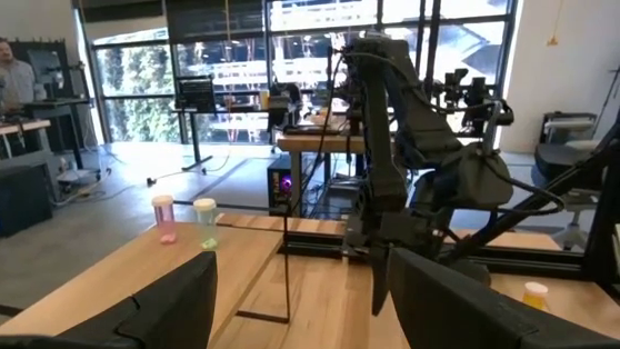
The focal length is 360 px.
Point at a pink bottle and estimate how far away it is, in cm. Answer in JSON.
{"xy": [161, 206], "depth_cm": 50.1}
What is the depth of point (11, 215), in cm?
295.1
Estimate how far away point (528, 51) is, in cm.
398.1
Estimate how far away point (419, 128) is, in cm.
50.2
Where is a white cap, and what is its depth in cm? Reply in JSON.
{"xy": [206, 206], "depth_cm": 50.7}
